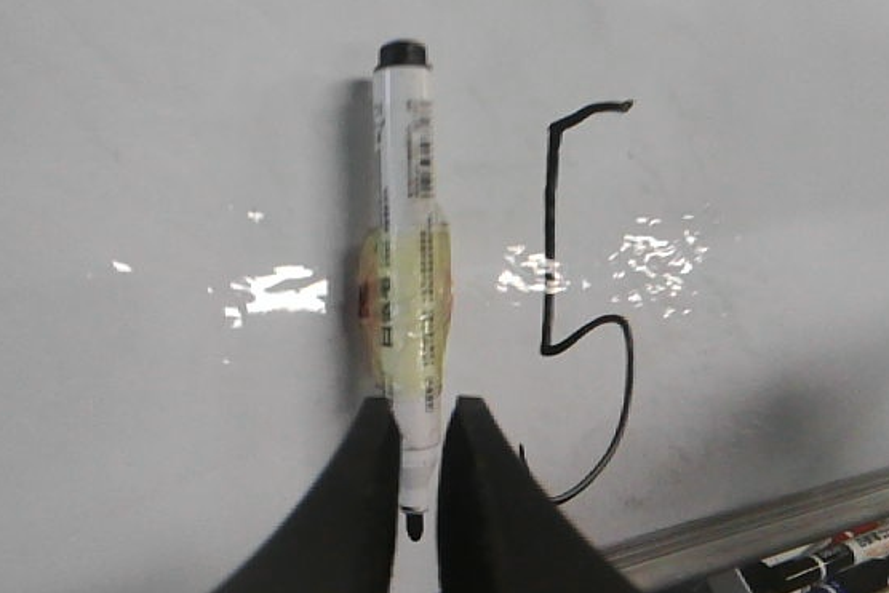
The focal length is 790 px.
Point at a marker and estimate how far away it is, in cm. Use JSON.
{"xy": [410, 318], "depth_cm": 20.3}
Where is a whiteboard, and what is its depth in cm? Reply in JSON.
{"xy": [146, 50], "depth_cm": 18.6}
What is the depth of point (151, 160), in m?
0.189
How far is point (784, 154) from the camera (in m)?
0.291
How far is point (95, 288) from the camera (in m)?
0.186
